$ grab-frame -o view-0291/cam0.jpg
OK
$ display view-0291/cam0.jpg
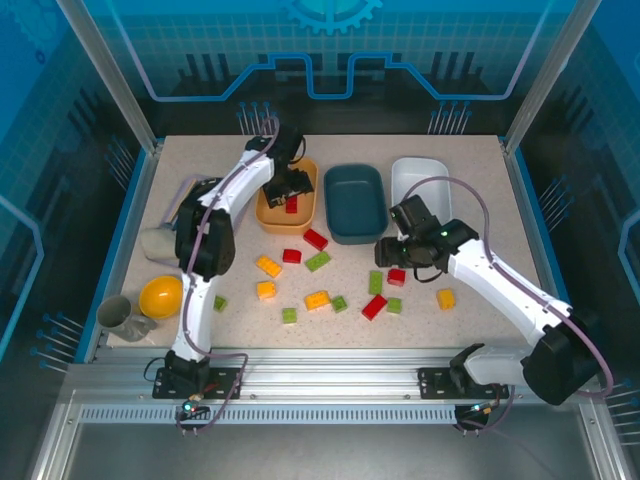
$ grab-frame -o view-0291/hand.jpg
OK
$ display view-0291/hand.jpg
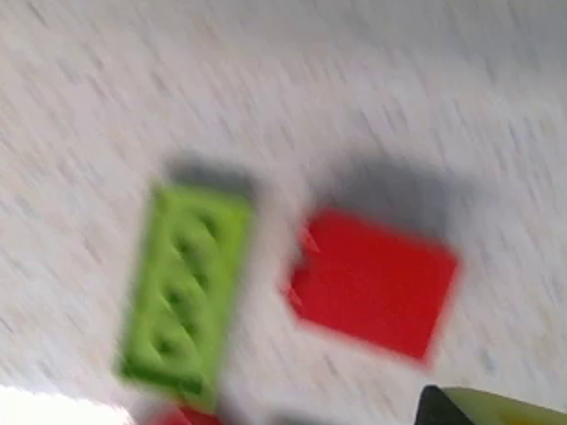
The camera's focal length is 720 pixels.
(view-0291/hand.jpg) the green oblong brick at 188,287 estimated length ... 0.072 m
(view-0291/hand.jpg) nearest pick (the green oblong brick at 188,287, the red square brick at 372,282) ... the red square brick
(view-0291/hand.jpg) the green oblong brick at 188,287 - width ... 0.033 m
